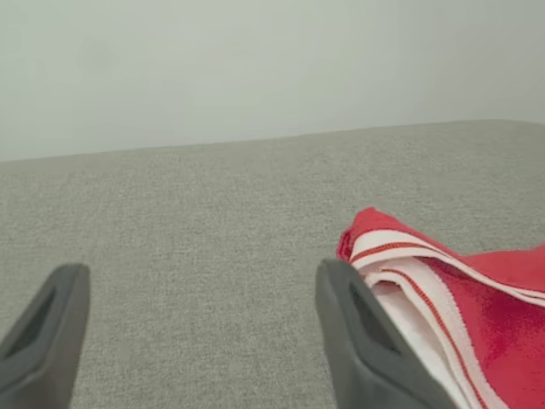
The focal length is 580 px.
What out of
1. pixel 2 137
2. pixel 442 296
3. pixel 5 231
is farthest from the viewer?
pixel 2 137

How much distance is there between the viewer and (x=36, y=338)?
0.286 ft

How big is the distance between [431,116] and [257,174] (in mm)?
296

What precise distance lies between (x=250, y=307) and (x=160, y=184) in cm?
13.5

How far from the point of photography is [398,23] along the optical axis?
55.5 centimetres

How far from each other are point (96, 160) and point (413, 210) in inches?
8.64

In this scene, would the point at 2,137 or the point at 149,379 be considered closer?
the point at 149,379

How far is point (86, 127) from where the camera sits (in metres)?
0.547

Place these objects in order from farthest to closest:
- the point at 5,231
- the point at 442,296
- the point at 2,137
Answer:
the point at 2,137 > the point at 5,231 > the point at 442,296

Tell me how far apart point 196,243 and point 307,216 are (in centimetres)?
6.4

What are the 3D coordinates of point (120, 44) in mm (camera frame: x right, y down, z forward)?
(-136, -142, 521)

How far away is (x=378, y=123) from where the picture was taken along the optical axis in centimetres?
59.4

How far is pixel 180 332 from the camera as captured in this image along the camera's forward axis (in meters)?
0.230

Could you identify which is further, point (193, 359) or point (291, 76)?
point (291, 76)

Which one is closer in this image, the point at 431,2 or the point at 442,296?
the point at 442,296

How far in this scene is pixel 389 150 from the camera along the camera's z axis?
0.406 metres

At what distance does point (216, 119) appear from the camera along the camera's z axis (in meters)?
0.564

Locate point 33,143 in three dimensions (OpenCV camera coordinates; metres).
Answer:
(-0.230, -0.059, 0.543)

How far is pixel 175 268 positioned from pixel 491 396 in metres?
0.148

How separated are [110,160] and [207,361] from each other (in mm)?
224

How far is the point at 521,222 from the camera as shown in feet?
1.040

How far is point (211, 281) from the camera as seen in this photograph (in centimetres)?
26.1

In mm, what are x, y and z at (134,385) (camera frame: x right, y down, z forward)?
(-51, 68, 206)
